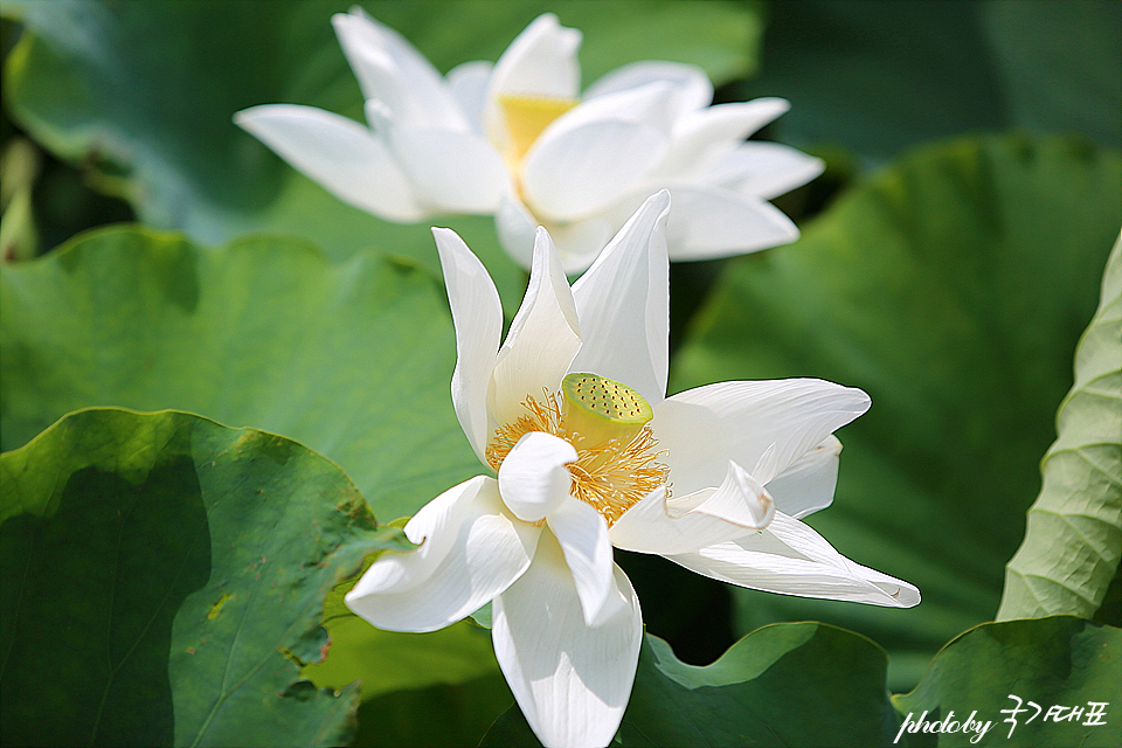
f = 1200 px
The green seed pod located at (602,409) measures 3 centimeters across.
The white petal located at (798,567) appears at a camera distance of 35 centimeters.
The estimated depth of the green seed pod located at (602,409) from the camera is 38 centimeters.
